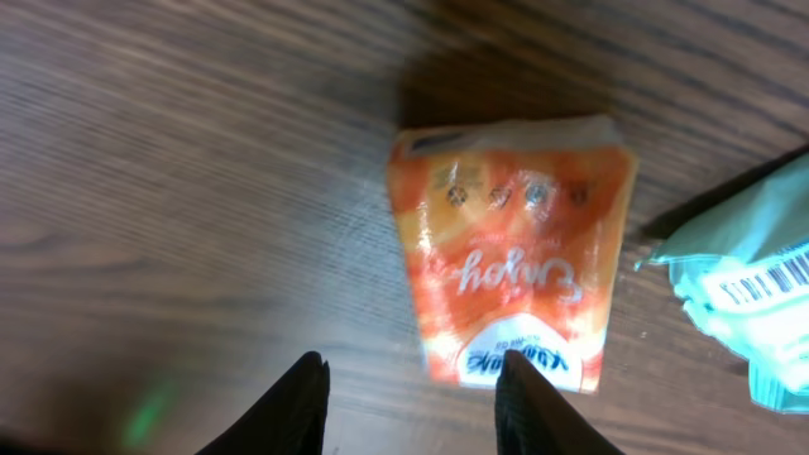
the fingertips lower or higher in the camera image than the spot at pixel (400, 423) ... higher
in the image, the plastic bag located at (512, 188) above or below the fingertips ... above
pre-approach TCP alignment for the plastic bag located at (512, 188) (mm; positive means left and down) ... [-23, -41]
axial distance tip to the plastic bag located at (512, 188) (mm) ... 11
